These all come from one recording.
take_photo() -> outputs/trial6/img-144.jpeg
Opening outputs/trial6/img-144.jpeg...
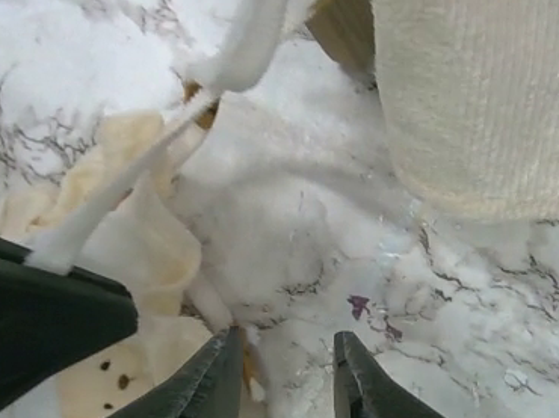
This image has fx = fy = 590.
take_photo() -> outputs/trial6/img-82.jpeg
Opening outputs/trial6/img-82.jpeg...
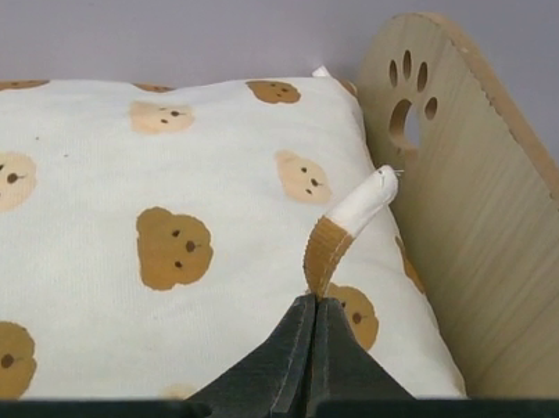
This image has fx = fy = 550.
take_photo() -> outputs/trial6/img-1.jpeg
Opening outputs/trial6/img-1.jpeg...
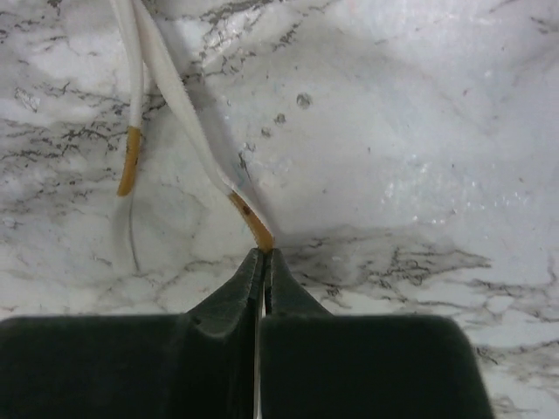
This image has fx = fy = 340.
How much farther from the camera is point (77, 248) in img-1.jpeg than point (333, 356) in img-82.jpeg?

7.8 cm.

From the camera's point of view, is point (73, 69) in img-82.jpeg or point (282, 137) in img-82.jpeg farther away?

Point (73, 69) in img-82.jpeg.

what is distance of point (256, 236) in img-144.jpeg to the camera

24.3 cm.

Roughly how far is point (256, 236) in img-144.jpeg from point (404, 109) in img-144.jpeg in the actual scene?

11.7 cm.

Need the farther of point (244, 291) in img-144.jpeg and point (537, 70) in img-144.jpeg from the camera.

Point (244, 291) in img-144.jpeg.

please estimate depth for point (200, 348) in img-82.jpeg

22.5 cm.

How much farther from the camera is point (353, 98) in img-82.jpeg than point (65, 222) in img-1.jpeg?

21.6 cm.

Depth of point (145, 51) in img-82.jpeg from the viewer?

41.7 cm.

